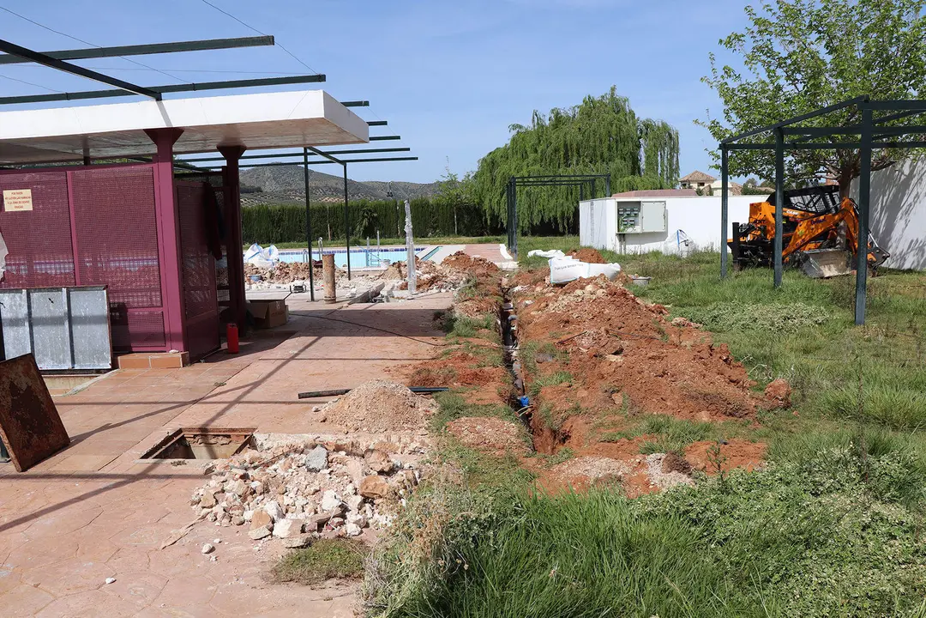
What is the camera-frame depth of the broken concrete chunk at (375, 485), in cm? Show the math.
Opposite edges: (358, 488), (392, 488)
True size across the line of sight ≈ 22.2 cm
Size in pixels = 392 - 358 = 34 px
Focal length ≈ 720 px
Distance = focal length · true size / size in pixels = 720 · 22.2 / 34 = 470.1 cm
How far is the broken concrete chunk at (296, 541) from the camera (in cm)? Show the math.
Opposite edges: (283, 545), (312, 538)
True size across the line of sight ≈ 17.6 cm
Size in pixels = √((312 - 283)² + (545 - 538)²) = 30 px
Distance = focal length · true size / size in pixels = 720 · 17.6 / 30 = 422.4 cm
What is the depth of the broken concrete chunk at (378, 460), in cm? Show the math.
Opposite edges: (365, 463), (393, 463)
True size across the line of sight ≈ 19.8 cm
Size in pixels = 393 - 365 = 28 px
Distance = focal length · true size / size in pixels = 720 · 19.8 / 28 = 509.1 cm
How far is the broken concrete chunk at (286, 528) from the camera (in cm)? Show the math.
Opposite edges: (273, 528), (302, 528)
True size across the line of sight ≈ 17.4 cm
Size in pixels = 302 - 273 = 29 px
Distance = focal length · true size / size in pixels = 720 · 17.4 / 29 = 432.0 cm
